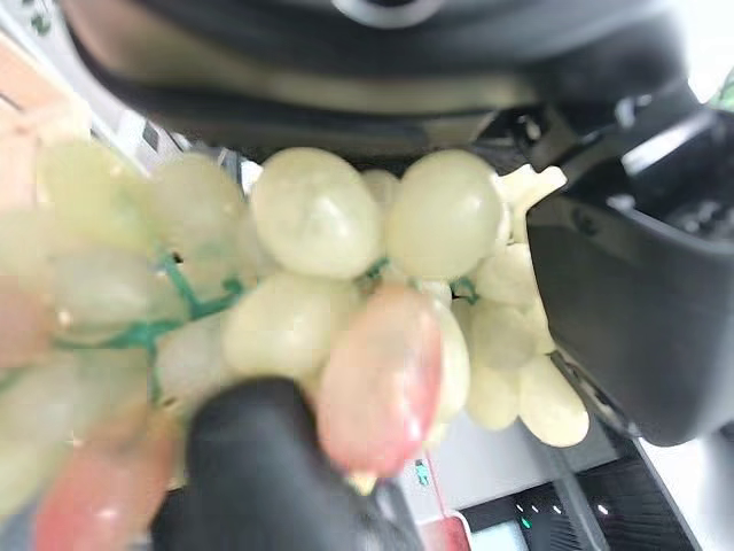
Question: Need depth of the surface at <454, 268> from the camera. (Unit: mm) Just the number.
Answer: 73

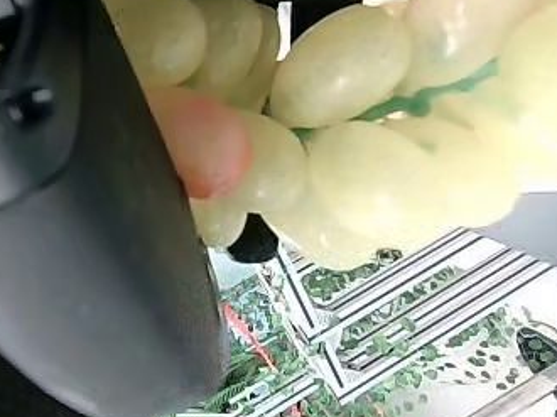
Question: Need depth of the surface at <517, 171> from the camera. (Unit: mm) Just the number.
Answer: 116

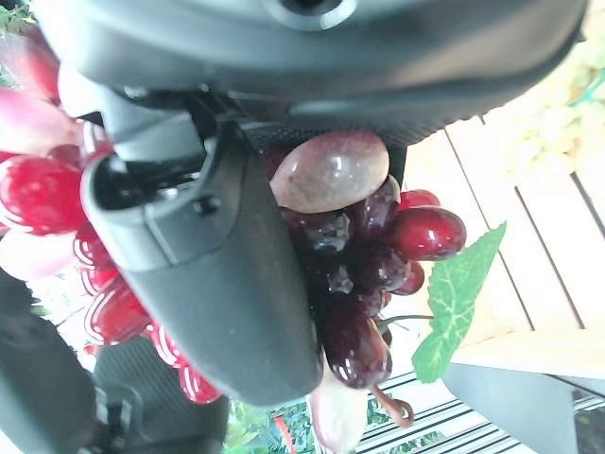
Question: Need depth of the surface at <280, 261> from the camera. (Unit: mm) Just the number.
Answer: 69

